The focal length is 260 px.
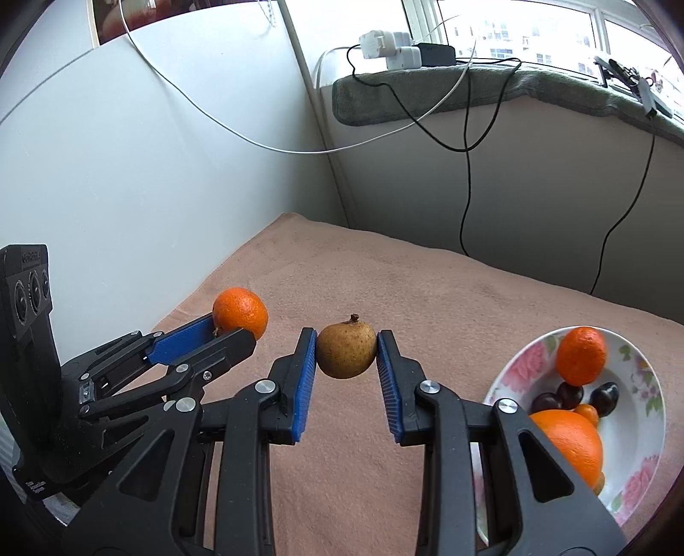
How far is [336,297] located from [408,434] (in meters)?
0.21

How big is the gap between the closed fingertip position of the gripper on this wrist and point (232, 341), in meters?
0.06

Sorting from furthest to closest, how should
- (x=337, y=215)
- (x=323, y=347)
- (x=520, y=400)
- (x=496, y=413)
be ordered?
(x=337, y=215) → (x=520, y=400) → (x=323, y=347) → (x=496, y=413)

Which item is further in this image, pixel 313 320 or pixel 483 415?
pixel 313 320

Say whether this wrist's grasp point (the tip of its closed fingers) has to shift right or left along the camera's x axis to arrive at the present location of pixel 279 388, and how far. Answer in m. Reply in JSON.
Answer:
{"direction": "left", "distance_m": 0.022}

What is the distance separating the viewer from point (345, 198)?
0.54 metres

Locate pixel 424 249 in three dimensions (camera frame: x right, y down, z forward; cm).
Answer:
(9.2, -2.3, 29.2)

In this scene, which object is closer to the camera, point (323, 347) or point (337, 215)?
point (323, 347)

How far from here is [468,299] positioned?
0.23 m

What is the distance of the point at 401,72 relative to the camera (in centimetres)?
28.9

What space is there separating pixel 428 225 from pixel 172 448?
0.45 meters

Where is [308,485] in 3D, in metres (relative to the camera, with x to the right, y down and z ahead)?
(-0.025, 0.156, 0.142)

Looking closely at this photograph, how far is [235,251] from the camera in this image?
1.264 ft

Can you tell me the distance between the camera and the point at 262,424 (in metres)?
0.06

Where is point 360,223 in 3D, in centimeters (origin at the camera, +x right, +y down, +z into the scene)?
(3.5, -9.9, 55.3)

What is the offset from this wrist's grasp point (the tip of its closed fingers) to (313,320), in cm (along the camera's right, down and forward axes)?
(-3.1, 1.4, 13.3)

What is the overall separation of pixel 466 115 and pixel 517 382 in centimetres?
31.2

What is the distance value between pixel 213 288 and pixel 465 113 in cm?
41.8

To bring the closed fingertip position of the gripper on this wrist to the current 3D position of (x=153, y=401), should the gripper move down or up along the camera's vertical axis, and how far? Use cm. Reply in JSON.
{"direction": "down", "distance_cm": 2.0}

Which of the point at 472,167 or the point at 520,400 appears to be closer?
the point at 520,400

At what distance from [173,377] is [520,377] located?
0.21 metres

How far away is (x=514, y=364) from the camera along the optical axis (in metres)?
0.14

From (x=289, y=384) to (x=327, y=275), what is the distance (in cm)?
22.6

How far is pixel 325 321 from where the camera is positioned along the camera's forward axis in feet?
0.84

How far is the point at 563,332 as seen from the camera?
0.471ft

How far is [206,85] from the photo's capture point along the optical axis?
0.839 feet

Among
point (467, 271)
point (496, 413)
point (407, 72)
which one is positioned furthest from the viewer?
point (407, 72)
